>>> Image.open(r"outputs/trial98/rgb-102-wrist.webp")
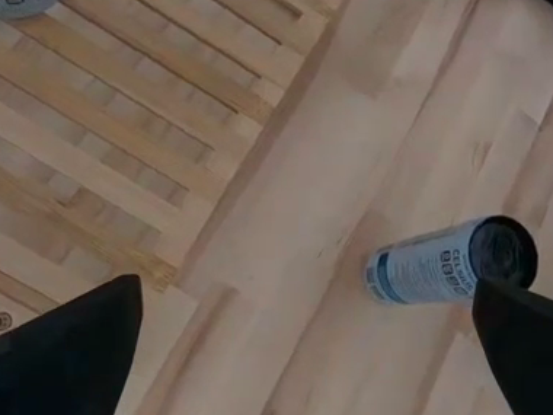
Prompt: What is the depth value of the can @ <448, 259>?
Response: 12.6 inches

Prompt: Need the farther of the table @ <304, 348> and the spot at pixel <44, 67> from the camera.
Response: The table @ <304, 348>

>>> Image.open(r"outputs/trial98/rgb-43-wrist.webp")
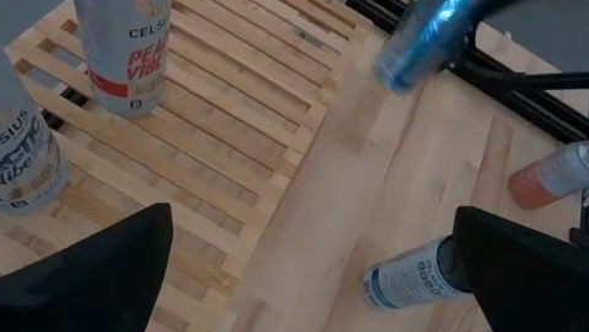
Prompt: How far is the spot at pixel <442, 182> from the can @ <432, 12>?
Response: 12.0 inches

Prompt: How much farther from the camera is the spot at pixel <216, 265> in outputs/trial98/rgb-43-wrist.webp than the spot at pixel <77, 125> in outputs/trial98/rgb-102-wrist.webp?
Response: 1.8 inches

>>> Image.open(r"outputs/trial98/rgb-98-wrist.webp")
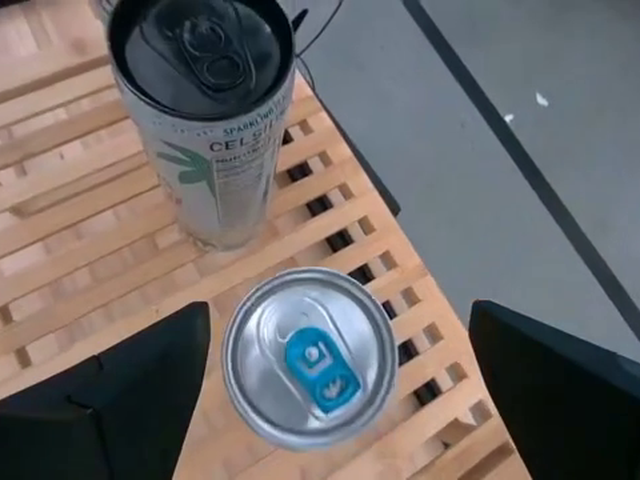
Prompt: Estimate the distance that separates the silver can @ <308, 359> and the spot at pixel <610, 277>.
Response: 68.0 inches

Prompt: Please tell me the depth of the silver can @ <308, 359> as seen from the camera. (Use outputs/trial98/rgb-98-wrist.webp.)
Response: 5.0 inches

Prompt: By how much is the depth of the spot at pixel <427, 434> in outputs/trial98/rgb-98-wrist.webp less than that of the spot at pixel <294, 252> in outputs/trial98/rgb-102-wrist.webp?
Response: 7.1 inches

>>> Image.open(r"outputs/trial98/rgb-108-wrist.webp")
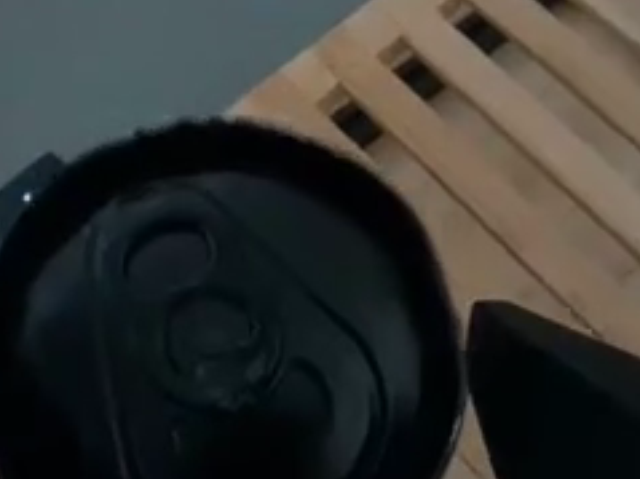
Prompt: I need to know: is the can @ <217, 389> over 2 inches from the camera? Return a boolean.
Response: True

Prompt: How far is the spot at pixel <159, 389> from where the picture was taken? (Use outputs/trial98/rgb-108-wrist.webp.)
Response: 3.4 inches

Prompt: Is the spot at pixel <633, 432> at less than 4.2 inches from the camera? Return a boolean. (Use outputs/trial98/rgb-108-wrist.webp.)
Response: True

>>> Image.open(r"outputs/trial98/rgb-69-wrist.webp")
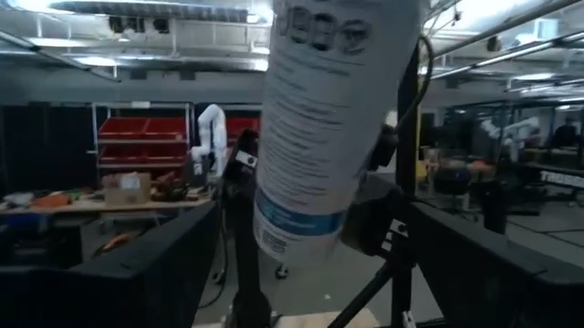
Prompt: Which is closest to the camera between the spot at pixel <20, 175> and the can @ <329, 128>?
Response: The can @ <329, 128>

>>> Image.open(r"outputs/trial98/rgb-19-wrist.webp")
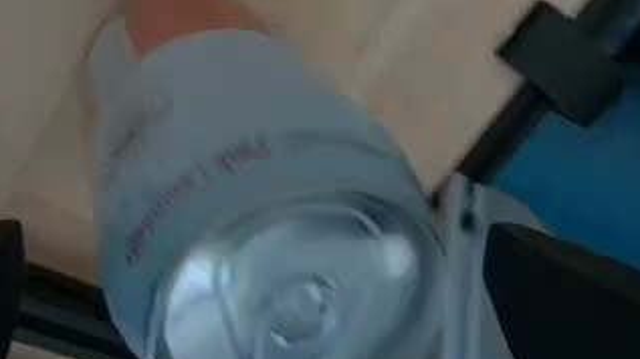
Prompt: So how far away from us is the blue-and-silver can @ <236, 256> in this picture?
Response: 4.4 inches

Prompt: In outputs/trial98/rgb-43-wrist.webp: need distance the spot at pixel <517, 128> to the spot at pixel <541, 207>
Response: 6.3 inches

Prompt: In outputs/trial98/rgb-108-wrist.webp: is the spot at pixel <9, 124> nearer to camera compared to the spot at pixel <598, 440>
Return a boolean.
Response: False

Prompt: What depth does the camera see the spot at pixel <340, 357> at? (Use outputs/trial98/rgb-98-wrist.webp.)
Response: 5.0 inches

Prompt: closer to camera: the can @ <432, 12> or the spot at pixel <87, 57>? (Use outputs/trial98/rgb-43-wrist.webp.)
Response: The spot at pixel <87, 57>

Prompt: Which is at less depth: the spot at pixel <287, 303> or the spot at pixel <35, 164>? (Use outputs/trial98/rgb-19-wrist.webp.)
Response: The spot at pixel <287, 303>

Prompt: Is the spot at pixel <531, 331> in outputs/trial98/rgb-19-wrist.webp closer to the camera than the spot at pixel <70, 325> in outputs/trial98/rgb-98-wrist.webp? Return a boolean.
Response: True

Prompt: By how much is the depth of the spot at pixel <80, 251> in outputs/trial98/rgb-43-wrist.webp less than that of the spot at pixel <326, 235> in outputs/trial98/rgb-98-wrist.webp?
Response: 8.3 inches

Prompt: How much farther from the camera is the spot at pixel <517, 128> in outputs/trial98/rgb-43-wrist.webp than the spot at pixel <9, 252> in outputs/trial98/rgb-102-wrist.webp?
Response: 19.7 inches

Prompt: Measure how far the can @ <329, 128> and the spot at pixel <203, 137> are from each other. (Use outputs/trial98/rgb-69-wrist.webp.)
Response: 105.1 inches

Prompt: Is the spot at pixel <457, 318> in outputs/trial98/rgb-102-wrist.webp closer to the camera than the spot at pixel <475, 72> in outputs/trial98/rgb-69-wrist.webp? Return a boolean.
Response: True

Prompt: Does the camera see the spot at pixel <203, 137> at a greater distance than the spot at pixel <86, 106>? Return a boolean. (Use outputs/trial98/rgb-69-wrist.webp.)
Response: False

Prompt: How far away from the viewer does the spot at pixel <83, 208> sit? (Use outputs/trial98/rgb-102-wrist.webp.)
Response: 9.3 inches

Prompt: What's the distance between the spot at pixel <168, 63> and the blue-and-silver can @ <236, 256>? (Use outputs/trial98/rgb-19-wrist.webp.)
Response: 2.0 inches

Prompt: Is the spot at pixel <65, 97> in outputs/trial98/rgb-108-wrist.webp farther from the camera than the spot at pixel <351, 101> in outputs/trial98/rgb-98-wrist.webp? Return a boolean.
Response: False

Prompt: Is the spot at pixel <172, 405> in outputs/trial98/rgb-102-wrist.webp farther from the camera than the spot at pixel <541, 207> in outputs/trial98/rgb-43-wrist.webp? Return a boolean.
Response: False

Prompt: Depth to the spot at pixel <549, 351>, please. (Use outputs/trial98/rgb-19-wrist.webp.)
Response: 3.9 inches

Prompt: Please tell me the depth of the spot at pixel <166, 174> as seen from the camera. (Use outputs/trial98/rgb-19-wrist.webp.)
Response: 4.4 inches

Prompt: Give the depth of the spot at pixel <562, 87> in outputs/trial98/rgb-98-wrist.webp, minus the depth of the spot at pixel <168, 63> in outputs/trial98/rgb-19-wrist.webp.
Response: 64.2 inches

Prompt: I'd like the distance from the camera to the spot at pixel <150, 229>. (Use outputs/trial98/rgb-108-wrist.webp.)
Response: 3.6 inches

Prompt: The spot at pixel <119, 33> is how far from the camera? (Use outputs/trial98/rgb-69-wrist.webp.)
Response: 175.7 inches

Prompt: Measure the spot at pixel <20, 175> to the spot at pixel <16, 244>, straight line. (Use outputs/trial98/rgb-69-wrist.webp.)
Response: 63.5 inches

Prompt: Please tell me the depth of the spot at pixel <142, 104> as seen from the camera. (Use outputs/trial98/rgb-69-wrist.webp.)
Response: 180.7 inches

